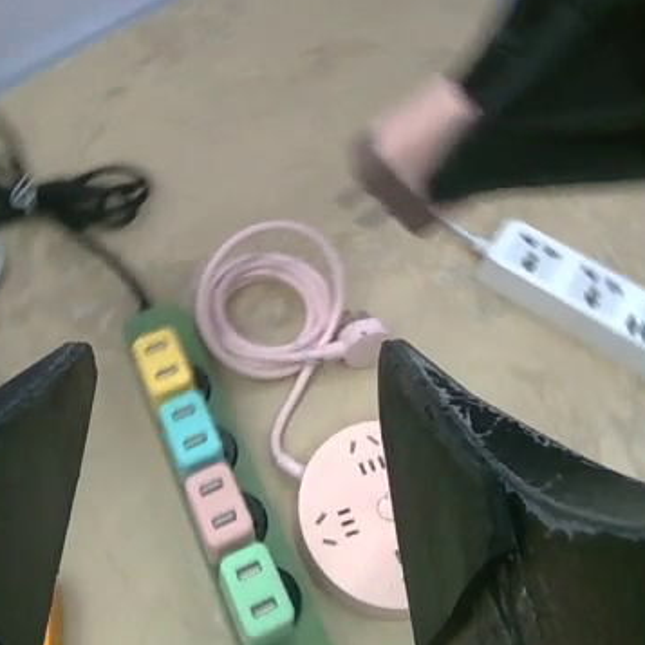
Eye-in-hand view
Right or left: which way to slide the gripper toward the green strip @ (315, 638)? right
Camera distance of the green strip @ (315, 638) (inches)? 14.7 inches
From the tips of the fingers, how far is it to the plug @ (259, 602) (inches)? 9.5 inches
